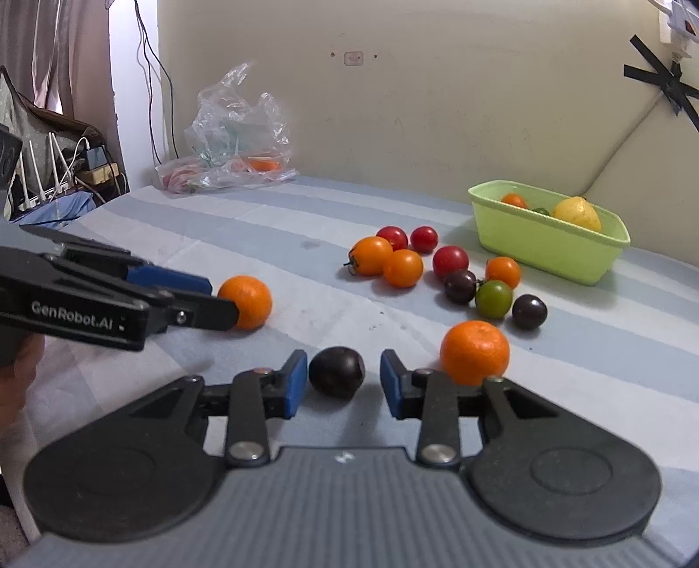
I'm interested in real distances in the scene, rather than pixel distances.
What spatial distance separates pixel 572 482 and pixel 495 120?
1.593 feet

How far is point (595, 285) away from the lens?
25.0 cm

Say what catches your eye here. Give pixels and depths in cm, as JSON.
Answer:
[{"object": "dark plum", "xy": [337, 371], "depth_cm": 14.3}]

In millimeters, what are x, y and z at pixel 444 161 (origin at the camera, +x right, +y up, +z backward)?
(165, 187, -470)

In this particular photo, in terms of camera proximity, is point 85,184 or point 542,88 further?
point 85,184

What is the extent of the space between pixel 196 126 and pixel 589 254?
2.056ft

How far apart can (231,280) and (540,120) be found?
1.482 feet

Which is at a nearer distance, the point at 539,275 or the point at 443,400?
the point at 443,400

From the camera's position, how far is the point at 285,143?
55.9cm

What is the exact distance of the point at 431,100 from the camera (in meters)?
0.43

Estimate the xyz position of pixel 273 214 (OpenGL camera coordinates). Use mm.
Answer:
(-86, 85, -411)

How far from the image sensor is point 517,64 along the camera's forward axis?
1.099ft

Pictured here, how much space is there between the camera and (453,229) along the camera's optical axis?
0.36 metres

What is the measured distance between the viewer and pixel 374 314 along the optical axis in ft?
0.75

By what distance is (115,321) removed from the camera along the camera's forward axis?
10.2cm

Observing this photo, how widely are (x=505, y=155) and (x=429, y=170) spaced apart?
0.13 metres

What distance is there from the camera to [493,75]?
36.3cm

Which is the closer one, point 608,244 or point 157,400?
point 157,400
